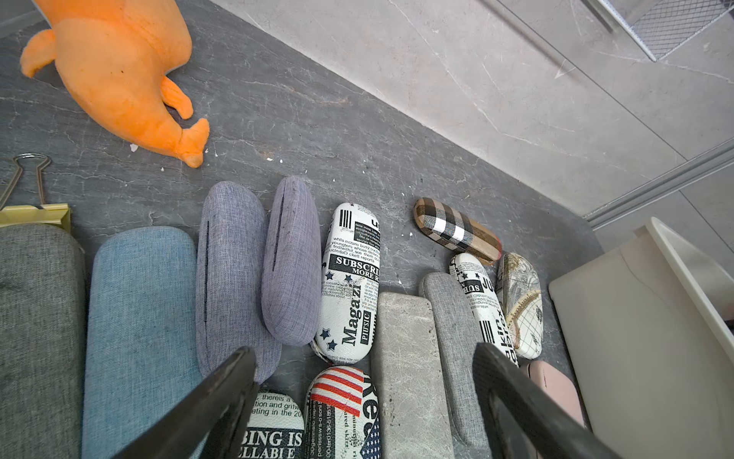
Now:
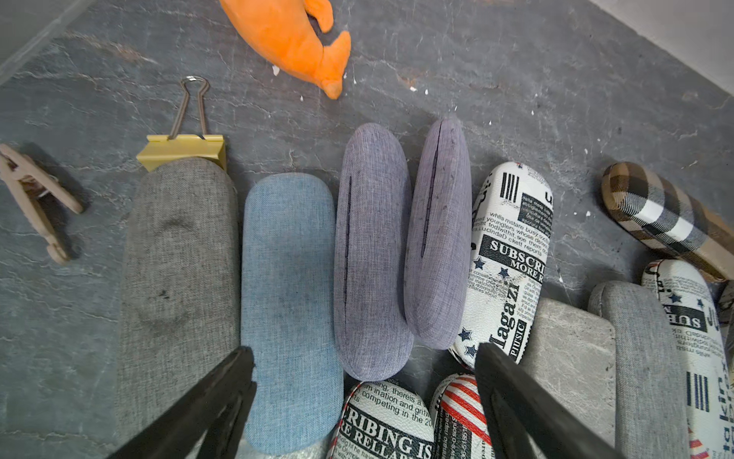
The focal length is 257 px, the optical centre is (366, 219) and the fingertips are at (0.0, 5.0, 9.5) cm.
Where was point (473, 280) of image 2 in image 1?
[326, 289]
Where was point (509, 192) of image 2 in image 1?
[345, 222]
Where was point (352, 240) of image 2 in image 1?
[210, 268]
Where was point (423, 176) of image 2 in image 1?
[273, 216]
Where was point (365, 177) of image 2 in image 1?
[220, 218]
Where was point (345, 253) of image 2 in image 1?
[205, 280]
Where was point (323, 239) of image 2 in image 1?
[184, 276]
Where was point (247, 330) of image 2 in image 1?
[93, 376]
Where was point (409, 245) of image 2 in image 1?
[264, 266]
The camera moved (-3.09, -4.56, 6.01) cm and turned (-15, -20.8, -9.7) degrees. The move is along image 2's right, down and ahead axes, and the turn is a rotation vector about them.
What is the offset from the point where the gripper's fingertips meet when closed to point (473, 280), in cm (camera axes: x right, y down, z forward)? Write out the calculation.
Same point in image 1: (326, 289)
Lens distortion: small
Corrected for the turn = (326, 289) rotated by (15, 20.8, 9.7) degrees = (415, 220)
Disparity in y = 220 - 280 = -60 px
Pixels from centre = 220 - 219 = 1 px
Depth = (focal length · move down - pixels from centre · move ahead) / disparity = (257 · (-4.56) - 1 · 6.01) / (-60) = (-1171.92 - 6.01) / (-60) = -1177.93 / (-60) = 19.6 cm
Right of the camera ≈ 8.2 cm
Down from the camera ≈ 4.4 cm
Offset = (right, down, depth) - fingertips = (8.2, 4.4, 19.6) - (0.0, 5.0, 9.5) = (8.2, -0.6, 10.1) cm
Is that point where the fingertips would close? no
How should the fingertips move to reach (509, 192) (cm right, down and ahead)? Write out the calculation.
Same point in image 1: (345, 222)
Lens distortion: small
Corrected for the turn = (345, 222) rotated by (15, 20.8, 9.7) degrees = (447, 156)
Disparity in x = 447 - 509 = -62 px
Pixels from centre = 447 - 366 = 81 px
Depth = (focal length · move right - pixels from centre · move ahead) / disparity = (257 · (-3.09) - 81 · 6.01) / (-62) = (-794.13 - 486.81) / (-62) = -1280.94 / (-62) = 20.7 cm
Right of the camera ≈ 11.6 cm
Down from the camera ≈ -2.0 cm
Offset = (right, down, depth) - fingertips = (11.6, -2.0, 20.7) - (0.0, 5.0, 9.5) = (11.6, -7.0, 11.2) cm
Is that point where the fingertips would close? no
